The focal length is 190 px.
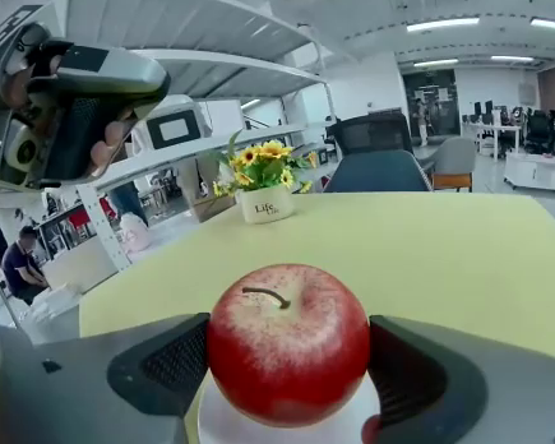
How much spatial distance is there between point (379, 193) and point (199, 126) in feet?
2.737

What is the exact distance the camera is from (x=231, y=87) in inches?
49.76

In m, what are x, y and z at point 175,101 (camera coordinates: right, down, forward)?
(-0.473, -0.553, 0.747)

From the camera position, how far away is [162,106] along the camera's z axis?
715 mm

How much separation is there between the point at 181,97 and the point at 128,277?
832 mm

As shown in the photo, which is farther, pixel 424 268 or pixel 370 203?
pixel 370 203

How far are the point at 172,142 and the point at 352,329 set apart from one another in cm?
95.5

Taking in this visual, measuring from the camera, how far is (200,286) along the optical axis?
27.1 cm

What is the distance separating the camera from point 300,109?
6.465 feet

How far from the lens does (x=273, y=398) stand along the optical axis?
5.6cm

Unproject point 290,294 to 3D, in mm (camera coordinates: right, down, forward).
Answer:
(6, 32, 82)

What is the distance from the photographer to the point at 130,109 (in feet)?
0.398

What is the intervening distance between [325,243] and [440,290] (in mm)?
173

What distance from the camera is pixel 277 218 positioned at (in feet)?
1.401

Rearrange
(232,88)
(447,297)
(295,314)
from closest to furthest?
(295,314) → (447,297) → (232,88)

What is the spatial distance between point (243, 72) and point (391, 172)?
1074 millimetres

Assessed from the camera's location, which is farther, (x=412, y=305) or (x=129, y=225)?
(x=129, y=225)

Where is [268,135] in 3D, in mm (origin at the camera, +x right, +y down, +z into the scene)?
(-55, -512, 1087)

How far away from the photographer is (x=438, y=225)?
253mm

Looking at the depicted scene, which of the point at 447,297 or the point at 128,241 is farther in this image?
the point at 128,241

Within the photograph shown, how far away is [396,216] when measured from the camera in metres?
0.314

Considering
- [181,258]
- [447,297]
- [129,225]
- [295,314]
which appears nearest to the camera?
[295,314]

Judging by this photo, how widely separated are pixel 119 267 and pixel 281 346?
0.750 meters
